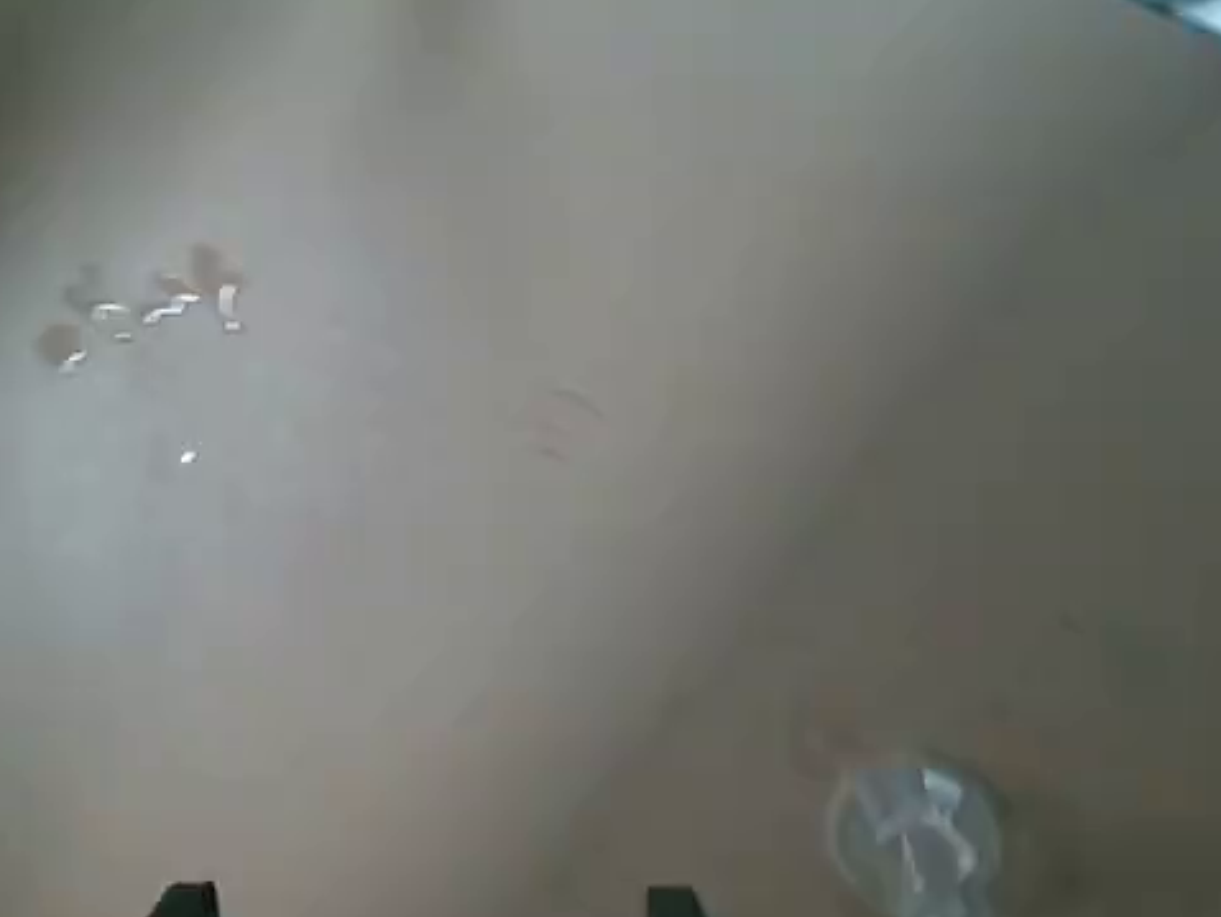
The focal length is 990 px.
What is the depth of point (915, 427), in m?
0.515
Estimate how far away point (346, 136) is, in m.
0.589
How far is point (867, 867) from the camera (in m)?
0.533
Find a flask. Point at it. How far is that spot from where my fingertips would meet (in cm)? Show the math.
Where the fingertips would meet: pixel (437, 915), depth ~ 15.6 cm
Flask: pixel (915, 849), depth ~ 52.7 cm
Ahead = object depth - fingertip depth = 52.7 - 15.6 = 37.1 cm
Right of the fingertips ~ 23.6 cm
Down from the fingertips ~ 9.6 cm
Straight-line distance = sqrt(ahead**2 + right**2 + down**2) = sqrt(37.1**2 + 23.6**2 + 9.6**2) = 45.0 cm
